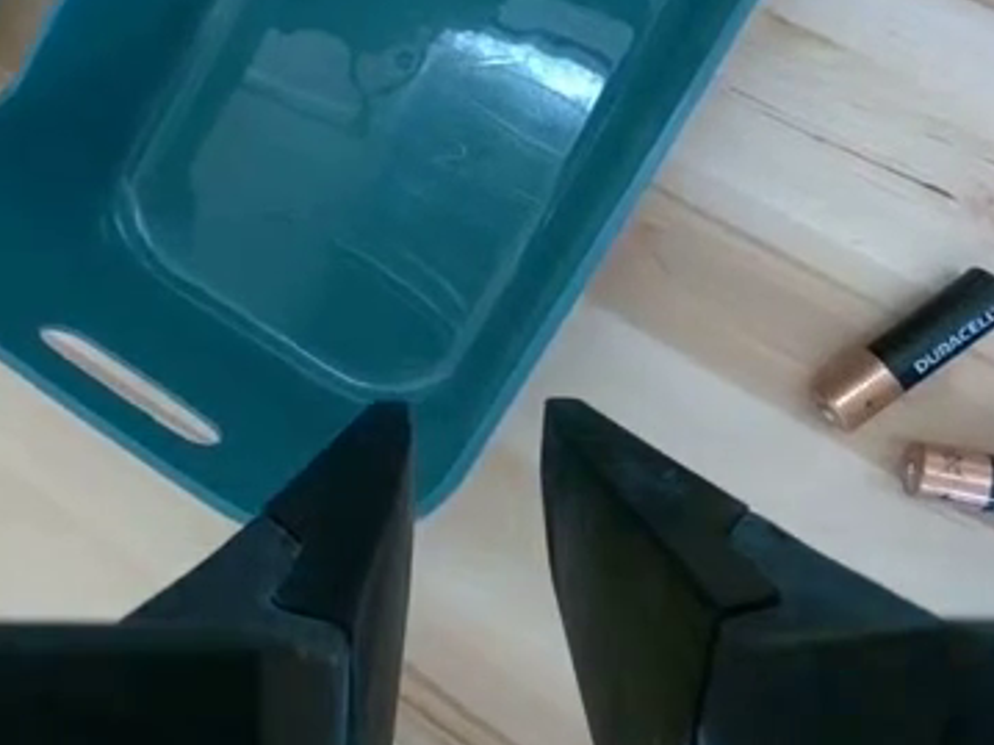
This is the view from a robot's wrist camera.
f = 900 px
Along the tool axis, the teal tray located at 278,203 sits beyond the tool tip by fifteen centimetres.
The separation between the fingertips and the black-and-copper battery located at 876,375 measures fourteen centimetres.
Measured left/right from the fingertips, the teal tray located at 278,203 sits four centimetres left.
